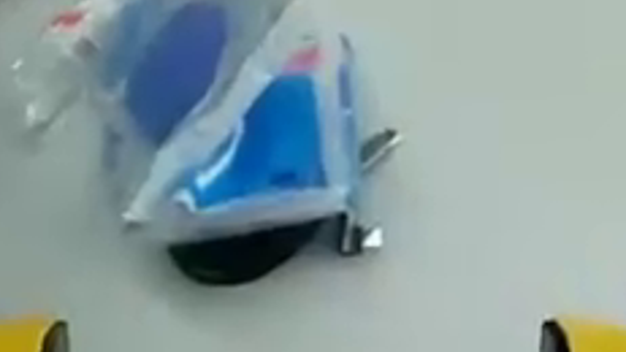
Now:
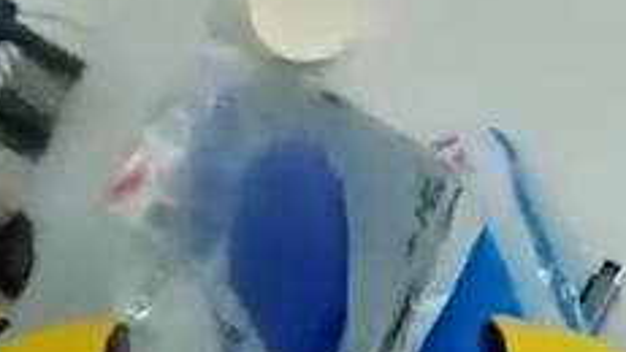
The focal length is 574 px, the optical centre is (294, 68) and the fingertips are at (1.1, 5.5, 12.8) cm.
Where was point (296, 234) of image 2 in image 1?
[185, 58]
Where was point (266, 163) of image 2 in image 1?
[178, 15]
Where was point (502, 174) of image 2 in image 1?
[335, 58]
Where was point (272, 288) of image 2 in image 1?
[155, 97]
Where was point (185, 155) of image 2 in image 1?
[119, 9]
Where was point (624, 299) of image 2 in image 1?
[397, 156]
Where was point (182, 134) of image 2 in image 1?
out of view
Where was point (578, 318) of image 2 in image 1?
[357, 153]
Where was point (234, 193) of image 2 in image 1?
[149, 37]
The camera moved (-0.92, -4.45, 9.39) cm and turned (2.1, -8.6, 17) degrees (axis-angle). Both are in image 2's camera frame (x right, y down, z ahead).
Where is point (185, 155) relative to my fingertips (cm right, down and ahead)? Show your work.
Match in image 1: (119, 9)
Lens distortion: small
Without the rotation = (119, 9) rotated by (-2.1, 8.6, -17) degrees = (203, 71)
Shift in y = 71 - 155 = -84 px
Pixels from centre = 71 - 68 = 3 px
Depth = (focal length · move down - pixels from centre · move ahead) / shift = (574 · (-4.45) - 3 · 9.39) / (-84) = (-2554.3 - 28.17) / (-84) = -2582.47 / (-84) = 30.7 cm
Right of the camera = (x - centre x) · depth / focal length = (185 - 294) · 30.7 / 574 = -5.8 cm
Down from the camera = (y - centre y) · depth / focal length = (155 - 68) · 30.7 / 574 = 4.7 cm
Offset = (right, down, depth) - fingertips = (-5.8, 4.7, 30.7) - (1.1, 5.5, 12.8) = (-6.9, -0.8, 17.9) cm
Between the fingers? no
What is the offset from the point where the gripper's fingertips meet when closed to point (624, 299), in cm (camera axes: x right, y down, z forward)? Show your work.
Match in image 1: (397, 156)
Lens distortion: too large to triangulate
Depth ≈ 14.7 cm
Right of the camera ≈ 10.3 cm
Down from the camera ≈ 7.2 cm
Offset = (right, down, depth) - fingertips = (10.3, 7.2, 14.7) - (1.1, 5.5, 12.8) = (9.2, 1.7, 1.9) cm
Between the fingers? no
